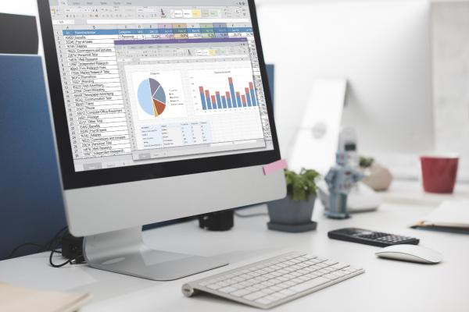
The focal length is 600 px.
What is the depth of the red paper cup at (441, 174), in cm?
192.3
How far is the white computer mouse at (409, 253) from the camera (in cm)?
112.7
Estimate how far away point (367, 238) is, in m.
1.290
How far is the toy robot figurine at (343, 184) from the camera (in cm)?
156.2
